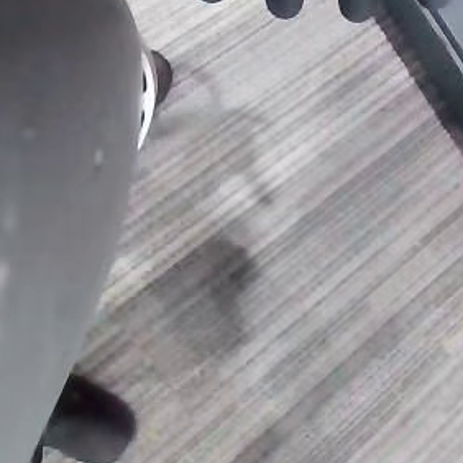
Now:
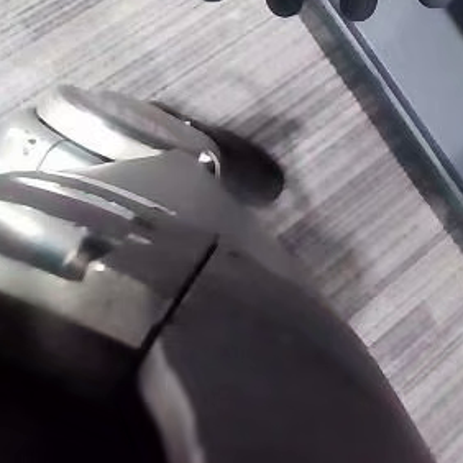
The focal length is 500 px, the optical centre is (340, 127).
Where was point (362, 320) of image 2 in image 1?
[408, 272]
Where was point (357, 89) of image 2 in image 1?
[405, 54]
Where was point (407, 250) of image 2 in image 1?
[450, 207]
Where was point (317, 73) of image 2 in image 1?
[368, 39]
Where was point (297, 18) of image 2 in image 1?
out of view
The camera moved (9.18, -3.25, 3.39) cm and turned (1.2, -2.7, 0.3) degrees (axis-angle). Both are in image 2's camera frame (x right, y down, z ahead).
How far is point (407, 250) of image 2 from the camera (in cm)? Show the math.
Same point in image 1: (450, 207)
Lens distortion: small
Corrected for the turn = (450, 207) rotated by (-1.2, 2.7, -0.3) degrees = (476, 218)
Shift in x = 476 - 407 = 69 px
Pixels from centre = 476 - 340 = 136 px
Depth = (focal length * move right - pixels from centre * move ahead) / shift = (500 * 9.18 - 136 * 3.39) / 69 = (4590 - 461.04) / 69 = 4128.96 / 69 = 59.8 cm
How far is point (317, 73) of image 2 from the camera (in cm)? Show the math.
Same point in image 1: (368, 39)
Lens distortion: small
Corrected for the turn = (368, 39) rotated by (-1.2, 2.7, -0.3) degrees = (391, 49)
Shift in x = 391 - 317 = 74 px
Pixels from centre = 391 - 340 = 51 px
Depth = (focal length * move right - pixels from centre * move ahead) / shift = (500 * 9.18 - 51 * 3.39) / 74 = (4590 - 172.89) / 74 = 4417.11 / 74 = 59.7 cm
